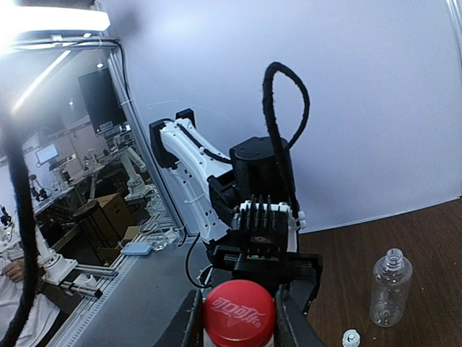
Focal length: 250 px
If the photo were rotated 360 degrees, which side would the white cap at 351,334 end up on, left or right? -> Right
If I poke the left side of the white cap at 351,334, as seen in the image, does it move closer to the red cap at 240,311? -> No
